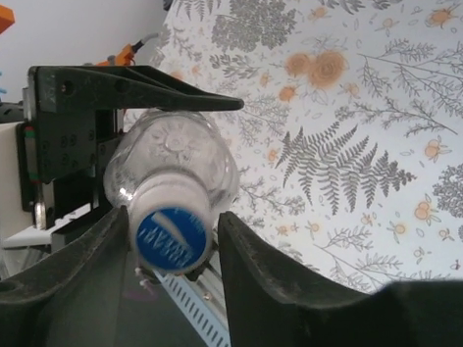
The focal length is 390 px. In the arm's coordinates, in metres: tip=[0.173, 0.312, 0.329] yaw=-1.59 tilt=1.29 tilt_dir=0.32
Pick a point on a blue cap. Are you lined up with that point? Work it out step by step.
Blue cap: pixel (171, 236)
Where the gripper would land if lowered vertically: (430, 248)
Offset right in the image ≈ 0.014 m, ignoring height (the point only appears left of the landing spot because of the viewpoint)
Offset up in the image ≈ -0.010 m, ignoring height (the point only appears above the landing spot because of the viewpoint)
Image right, in the arm's axes = (cos(yaw), sin(yaw)) = (cos(-1.59), sin(-1.59)) = (-0.019, -1.000)
Image up, in the arm's axes = (-sin(yaw), cos(yaw)) = (1.000, -0.019)
Move = offset right × image right + offset up × image up = 0.014 × (-0.019, -1.000) + (-0.010) × (1.000, -0.019) = (-0.010, -0.014) m
Goal = tip + move = (0.173, 0.312) + (-0.010, -0.014) = (0.163, 0.298) m
Distance to move = √((-0.010)² + (-0.014)²) = 0.017 m
Lined up (within 0.02 m)? 0.017 < 0.02, so yes
